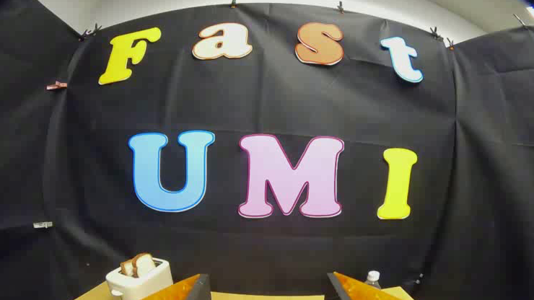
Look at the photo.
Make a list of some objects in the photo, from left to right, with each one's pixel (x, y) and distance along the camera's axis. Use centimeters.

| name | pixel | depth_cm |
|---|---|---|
| yellow letter F | [132, 46] | 74.6 |
| bread slice | [144, 263] | 59.6 |
| blue letter U | [146, 148] | 76.4 |
| purple letter M | [268, 164] | 77.5 |

